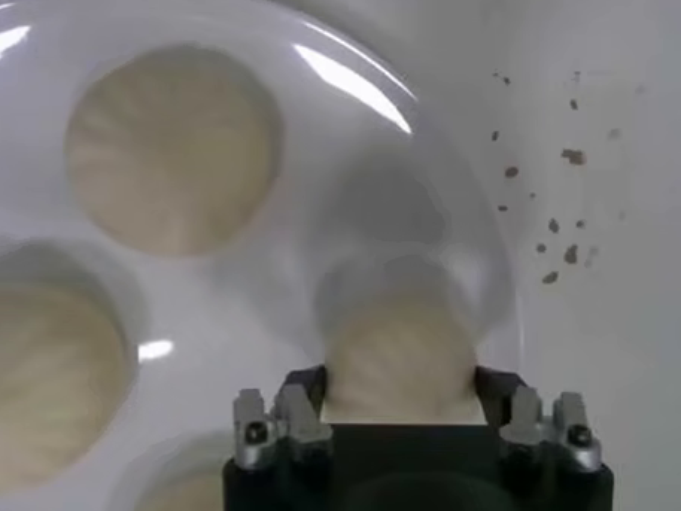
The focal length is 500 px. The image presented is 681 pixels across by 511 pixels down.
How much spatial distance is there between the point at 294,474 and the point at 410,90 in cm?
16.9

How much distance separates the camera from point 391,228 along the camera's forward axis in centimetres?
24.1

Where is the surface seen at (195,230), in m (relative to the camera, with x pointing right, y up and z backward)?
(-0.057, 0.010, -0.203)

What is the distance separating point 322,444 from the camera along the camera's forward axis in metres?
0.146

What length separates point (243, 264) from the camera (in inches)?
9.14

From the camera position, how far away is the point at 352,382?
225 mm

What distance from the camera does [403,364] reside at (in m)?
0.224

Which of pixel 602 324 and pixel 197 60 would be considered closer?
pixel 197 60

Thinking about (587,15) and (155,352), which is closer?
(155,352)

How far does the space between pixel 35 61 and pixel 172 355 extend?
0.426ft

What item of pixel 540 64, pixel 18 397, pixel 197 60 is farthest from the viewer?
pixel 540 64

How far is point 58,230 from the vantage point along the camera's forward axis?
21.7 cm

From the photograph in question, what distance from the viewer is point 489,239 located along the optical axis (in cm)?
24.5

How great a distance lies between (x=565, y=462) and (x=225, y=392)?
0.150 meters

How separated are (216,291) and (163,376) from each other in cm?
4.5

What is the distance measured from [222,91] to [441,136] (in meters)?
0.100

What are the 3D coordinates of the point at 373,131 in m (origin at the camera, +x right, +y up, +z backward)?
(0.016, 0.058, -0.232)

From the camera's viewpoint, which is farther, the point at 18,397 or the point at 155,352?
the point at 155,352

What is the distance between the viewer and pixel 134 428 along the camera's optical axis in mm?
225

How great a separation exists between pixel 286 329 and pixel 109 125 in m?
0.113

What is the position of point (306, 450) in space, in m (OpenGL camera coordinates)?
(-0.010, -0.057, -0.145)

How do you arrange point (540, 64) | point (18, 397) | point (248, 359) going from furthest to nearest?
point (540, 64), point (248, 359), point (18, 397)

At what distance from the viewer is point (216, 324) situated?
23.1cm
